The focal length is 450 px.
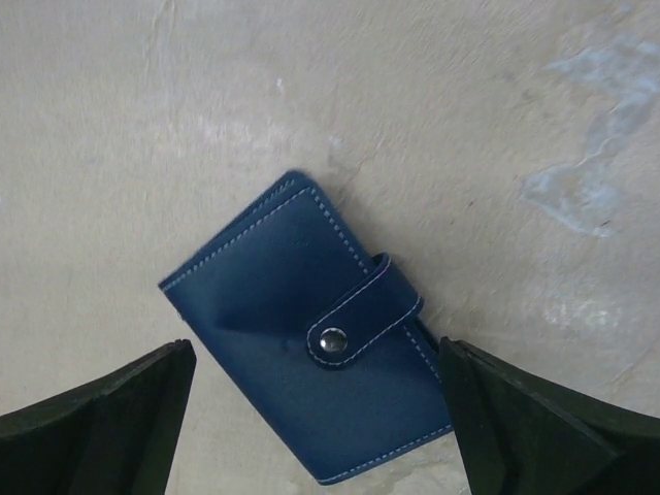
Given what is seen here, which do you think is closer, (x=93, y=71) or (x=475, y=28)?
(x=475, y=28)

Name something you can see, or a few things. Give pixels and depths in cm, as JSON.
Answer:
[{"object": "card holder", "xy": [291, 310], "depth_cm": 16.1}]

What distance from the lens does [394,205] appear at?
0.524 feet

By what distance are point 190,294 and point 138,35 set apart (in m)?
0.097

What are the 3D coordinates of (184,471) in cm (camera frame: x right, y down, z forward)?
(-7.2, 11.0, 21.6)

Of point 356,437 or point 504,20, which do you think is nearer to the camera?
point 504,20

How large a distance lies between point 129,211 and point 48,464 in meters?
0.130

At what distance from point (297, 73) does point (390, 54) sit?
0.032 metres

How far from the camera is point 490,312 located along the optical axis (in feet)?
0.535

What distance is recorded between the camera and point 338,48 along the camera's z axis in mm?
150

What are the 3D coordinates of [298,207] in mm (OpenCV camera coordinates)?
(-11, -13, 153)

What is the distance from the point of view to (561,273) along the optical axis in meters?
0.154

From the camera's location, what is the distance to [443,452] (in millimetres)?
182

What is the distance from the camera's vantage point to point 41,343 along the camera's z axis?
0.696ft

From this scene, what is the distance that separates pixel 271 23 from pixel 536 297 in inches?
5.19

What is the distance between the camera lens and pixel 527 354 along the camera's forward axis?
164 mm

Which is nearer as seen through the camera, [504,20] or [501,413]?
[501,413]

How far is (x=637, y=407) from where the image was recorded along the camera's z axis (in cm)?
16.1
